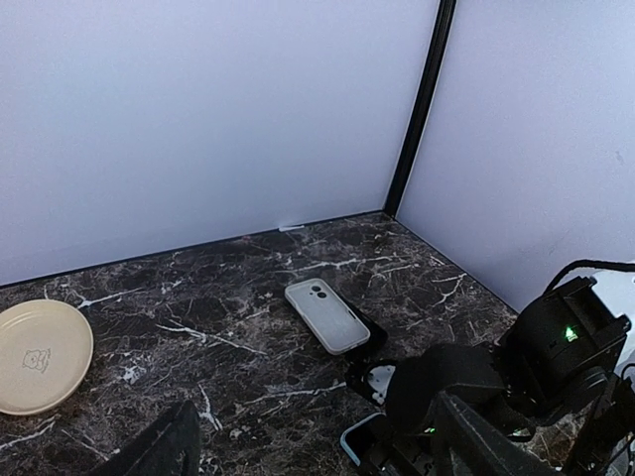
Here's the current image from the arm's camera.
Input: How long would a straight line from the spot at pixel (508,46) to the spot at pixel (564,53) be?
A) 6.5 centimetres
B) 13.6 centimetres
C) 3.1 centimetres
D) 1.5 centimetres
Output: B)
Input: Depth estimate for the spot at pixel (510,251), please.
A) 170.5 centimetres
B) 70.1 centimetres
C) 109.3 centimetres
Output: B)
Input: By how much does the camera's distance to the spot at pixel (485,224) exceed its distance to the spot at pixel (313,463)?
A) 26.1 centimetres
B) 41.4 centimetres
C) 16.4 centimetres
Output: B)
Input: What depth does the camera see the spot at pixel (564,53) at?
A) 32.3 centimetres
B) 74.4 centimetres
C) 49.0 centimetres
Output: C)
